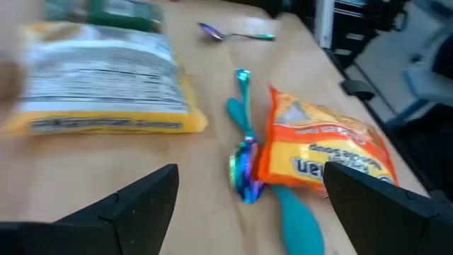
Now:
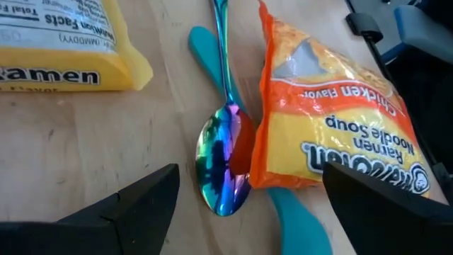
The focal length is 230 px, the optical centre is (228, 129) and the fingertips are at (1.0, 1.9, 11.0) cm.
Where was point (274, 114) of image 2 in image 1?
[274, 143]
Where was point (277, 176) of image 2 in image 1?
[276, 175]
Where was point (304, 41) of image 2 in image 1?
[295, 102]
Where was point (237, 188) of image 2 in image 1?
[254, 186]
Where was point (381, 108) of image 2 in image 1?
[351, 139]
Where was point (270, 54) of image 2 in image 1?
[273, 110]
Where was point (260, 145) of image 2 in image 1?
[265, 159]
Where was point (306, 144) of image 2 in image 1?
[294, 158]
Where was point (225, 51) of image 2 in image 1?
[247, 110]
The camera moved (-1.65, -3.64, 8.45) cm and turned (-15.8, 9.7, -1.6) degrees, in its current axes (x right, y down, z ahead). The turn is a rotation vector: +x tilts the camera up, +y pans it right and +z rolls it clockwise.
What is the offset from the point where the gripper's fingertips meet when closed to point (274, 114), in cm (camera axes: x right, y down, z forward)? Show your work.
In image 1: (274, 143)
Lens distortion: small
Corrected for the turn = (274, 143) rotated by (15.8, -9.7, 1.6) degrees = (235, 80)
Disparity in x = 235 - 274 = -39 px
Pixels from centre = 235 - 228 = 7 px
Depth = (focal length · move right - pixels from centre · move ahead) / disparity = (230 · (-1.65) - 7 · 8.45) / (-39) = (-379.5 - 59.15) / (-39) = -438.65 / (-39) = 11.2 cm
Right of the camera = (x - centre x) · depth / focal length = (274 - 228) · 11.2 / 230 = 2.2 cm
Down from the camera = (y - centre y) · depth / focal length = (114 - 129) · 11.2 / 230 = -0.7 cm
Offset = (right, down, depth) - fingertips = (2.2, -0.7, 11.2) - (1.0, 1.9, 11.0) = (1.2, -2.6, 0.2) cm
Between the fingers? no
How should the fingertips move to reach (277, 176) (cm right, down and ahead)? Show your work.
In image 1: (276, 175)
Lens distortion: small
Corrected for the turn = (276, 175) rotated by (15.8, -9.7, 1.6) degrees = (235, 111)
Disparity in y = 111 - 176 = -65 px
Pixels from centre = 111 - 129 = -18 px
Depth = (focal length · move down - pixels from centre · move ahead) / disparity = (230 · (-3.64) - (-18) · 8.45) / (-65) = (-837.2 - (-152.1)) / (-65) = -685.1 / (-65) = 10.5 cm
Right of the camera = (x - centre x) · depth / focal length = (277 - 228) · 10.5 / 230 = 2.2 cm
Down from the camera = (y - centre y) · depth / focal length = (176 - 129) · 10.5 / 230 = 2.1 cm
Offset = (right, down, depth) - fingertips = (2.2, 2.1, 10.5) - (1.0, 1.9, 11.0) = (1.2, 0.2, -0.5) cm
Between the fingers? yes
